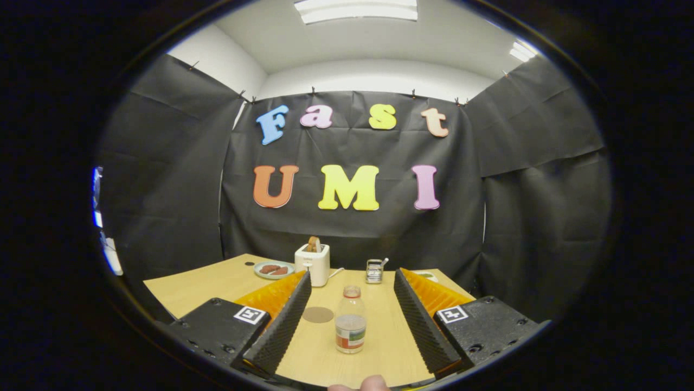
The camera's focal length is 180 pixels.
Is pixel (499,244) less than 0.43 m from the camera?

Nope

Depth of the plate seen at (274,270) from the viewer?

I'd say 0.733 m.

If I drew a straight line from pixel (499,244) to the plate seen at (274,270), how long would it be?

Just about 1.237 m.

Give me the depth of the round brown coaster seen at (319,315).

Close to 0.401 m.

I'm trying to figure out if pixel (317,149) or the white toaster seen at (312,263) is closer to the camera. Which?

The nearer one is the white toaster seen at (312,263).

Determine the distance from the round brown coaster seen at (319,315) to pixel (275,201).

I get 0.832 m.

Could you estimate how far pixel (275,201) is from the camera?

Close to 1.038 m.

